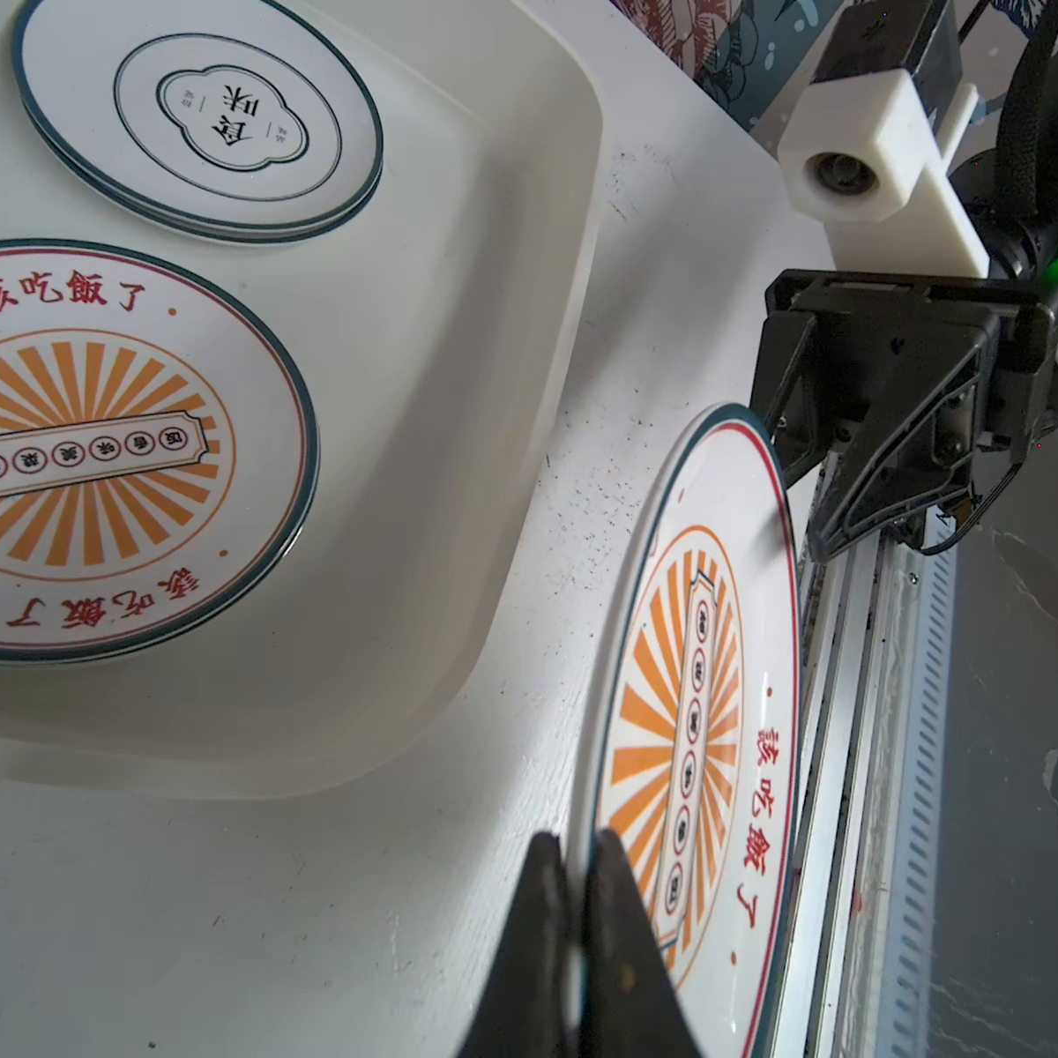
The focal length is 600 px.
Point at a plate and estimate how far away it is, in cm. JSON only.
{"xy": [38, 424], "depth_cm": 25.2}
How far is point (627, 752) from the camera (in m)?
0.132
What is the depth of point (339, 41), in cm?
41.2
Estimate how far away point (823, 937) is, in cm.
36.1
